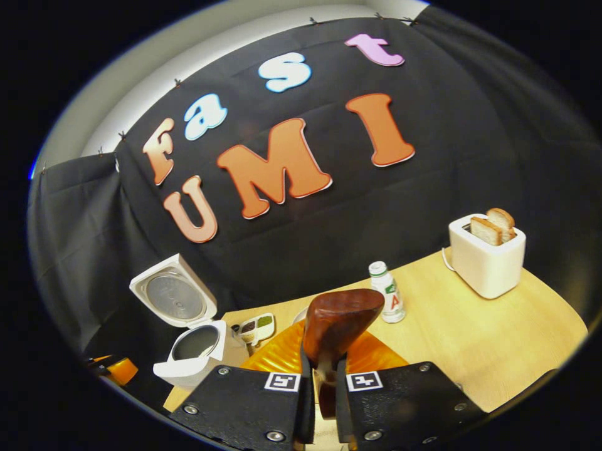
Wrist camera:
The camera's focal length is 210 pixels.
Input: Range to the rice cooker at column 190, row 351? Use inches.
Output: 18.2
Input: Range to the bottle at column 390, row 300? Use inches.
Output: 15.3
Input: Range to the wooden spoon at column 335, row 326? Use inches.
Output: 2.8
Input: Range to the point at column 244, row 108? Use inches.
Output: 25.2
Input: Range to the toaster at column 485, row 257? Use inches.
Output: 11.1
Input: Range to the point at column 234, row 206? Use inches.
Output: 30.7
